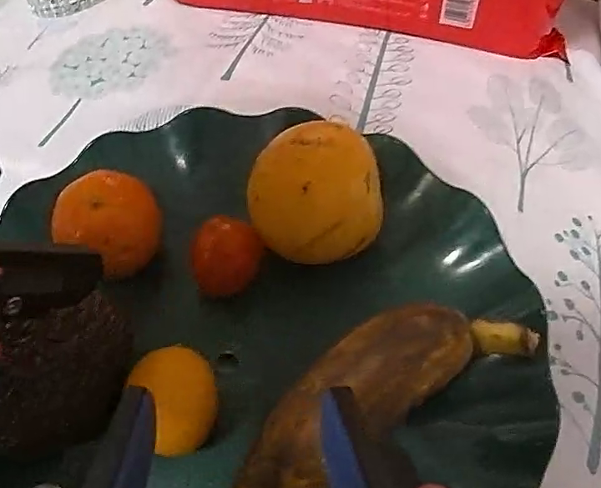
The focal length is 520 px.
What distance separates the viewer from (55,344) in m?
0.139

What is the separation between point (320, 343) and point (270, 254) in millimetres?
44

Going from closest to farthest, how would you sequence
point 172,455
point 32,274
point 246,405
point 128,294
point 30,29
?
1. point 32,274
2. point 172,455
3. point 246,405
4. point 128,294
5. point 30,29

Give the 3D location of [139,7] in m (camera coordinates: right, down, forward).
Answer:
(-0.118, -0.184, 0.349)

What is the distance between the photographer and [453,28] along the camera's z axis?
30.8cm

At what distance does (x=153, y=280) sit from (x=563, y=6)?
0.402 meters

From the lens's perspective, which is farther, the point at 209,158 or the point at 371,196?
the point at 209,158

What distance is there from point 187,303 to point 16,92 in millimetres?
213

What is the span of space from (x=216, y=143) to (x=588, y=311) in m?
0.190

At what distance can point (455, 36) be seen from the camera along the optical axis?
0.312m

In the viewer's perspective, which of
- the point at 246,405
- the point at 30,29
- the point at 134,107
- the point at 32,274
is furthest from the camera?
the point at 30,29

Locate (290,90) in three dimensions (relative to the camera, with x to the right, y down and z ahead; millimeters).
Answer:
(-4, -89, 287)

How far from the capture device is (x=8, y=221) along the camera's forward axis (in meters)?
0.200

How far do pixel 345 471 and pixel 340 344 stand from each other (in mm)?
69

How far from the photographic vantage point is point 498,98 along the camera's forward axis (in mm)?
289

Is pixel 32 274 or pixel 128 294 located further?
pixel 128 294

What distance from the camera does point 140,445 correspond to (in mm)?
94

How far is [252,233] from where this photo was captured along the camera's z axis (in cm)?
19.7

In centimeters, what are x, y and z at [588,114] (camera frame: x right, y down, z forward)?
(18.9, -8.4, 28.6)

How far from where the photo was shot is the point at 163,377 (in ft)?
0.503

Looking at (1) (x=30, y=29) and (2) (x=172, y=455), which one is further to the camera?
(1) (x=30, y=29)

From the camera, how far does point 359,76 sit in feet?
0.971

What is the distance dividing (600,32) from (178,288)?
35.3cm
